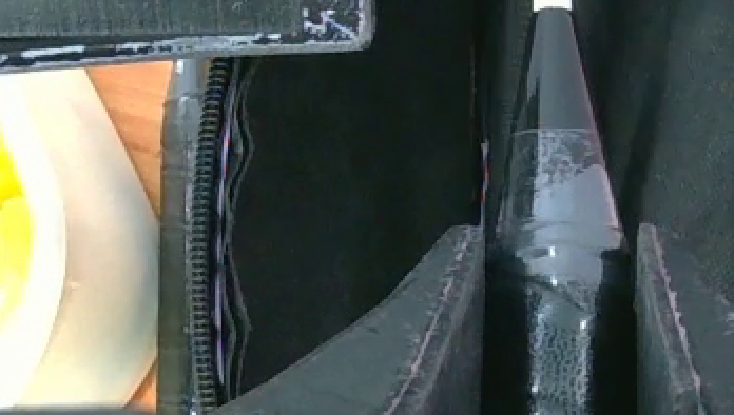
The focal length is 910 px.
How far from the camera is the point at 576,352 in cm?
12.4

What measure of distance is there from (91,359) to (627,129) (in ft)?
0.753

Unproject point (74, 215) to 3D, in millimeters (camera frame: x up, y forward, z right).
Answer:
(-2, 345, -99)

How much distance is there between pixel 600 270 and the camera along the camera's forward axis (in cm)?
12.8

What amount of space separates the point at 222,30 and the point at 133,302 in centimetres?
22.5

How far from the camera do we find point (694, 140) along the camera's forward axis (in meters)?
0.191

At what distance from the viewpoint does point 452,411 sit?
3.94 inches

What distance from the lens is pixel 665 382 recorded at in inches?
3.35

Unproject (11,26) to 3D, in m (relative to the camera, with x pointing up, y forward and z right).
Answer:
(0.031, 0.165, -0.058)

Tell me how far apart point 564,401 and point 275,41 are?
3.28 inches

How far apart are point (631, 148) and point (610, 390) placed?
0.300 feet

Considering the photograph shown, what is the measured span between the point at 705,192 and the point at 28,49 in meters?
0.133

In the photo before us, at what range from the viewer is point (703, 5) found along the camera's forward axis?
0.190 m

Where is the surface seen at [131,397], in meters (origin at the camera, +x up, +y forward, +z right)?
(-0.075, 0.395, -0.090)

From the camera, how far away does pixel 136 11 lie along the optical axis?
6.48 inches

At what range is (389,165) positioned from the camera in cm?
21.8

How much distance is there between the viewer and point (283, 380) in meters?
0.091
